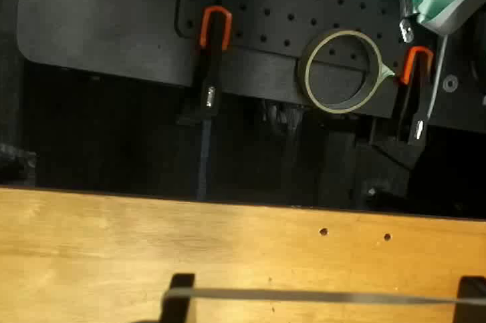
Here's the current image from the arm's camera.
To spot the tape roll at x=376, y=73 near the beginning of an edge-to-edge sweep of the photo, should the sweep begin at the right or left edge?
right
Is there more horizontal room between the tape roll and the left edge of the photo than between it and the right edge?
yes
